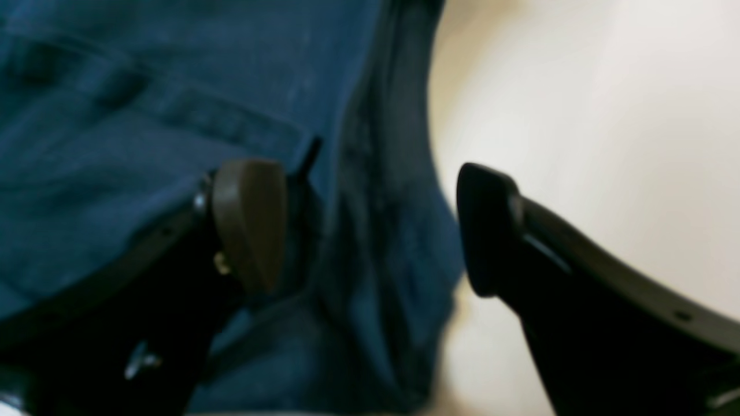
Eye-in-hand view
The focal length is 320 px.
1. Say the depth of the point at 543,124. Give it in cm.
Roughly 14.7 cm
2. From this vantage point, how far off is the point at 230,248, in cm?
Roughly 7.5 cm
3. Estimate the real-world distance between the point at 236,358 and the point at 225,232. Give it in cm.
Roughly 5.4 cm
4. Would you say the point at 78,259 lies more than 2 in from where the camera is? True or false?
True
